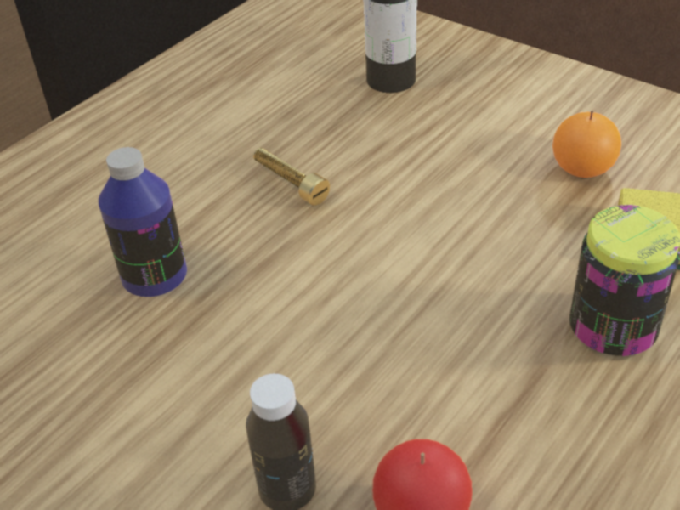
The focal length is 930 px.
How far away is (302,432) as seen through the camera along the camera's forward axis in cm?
64.5

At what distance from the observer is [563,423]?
2.430 feet

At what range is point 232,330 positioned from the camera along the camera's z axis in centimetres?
83.3

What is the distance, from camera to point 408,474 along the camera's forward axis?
2.095 feet

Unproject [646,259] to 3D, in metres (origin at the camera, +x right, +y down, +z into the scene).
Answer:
(0.236, 0.004, 0.713)

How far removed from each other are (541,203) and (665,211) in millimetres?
123

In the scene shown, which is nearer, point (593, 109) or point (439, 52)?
point (593, 109)

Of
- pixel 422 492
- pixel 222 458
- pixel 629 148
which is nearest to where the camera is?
pixel 422 492

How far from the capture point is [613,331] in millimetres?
763

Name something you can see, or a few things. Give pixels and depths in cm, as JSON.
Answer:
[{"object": "bolt", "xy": [307, 185], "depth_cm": 93.7}, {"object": "jar", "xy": [624, 280], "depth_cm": 72.4}, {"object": "bottle", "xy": [280, 444], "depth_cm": 63.9}]

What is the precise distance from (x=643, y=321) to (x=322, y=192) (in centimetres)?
34.9

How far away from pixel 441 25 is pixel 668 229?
1.849 ft

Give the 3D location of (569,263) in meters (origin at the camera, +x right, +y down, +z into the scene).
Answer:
(0.216, 0.008, 0.874)

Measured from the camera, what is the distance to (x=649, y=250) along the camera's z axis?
0.720 m

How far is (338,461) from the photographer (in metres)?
0.725

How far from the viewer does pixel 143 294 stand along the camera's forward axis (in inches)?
34.14

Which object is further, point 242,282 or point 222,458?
point 242,282

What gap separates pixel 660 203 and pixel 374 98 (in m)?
0.366
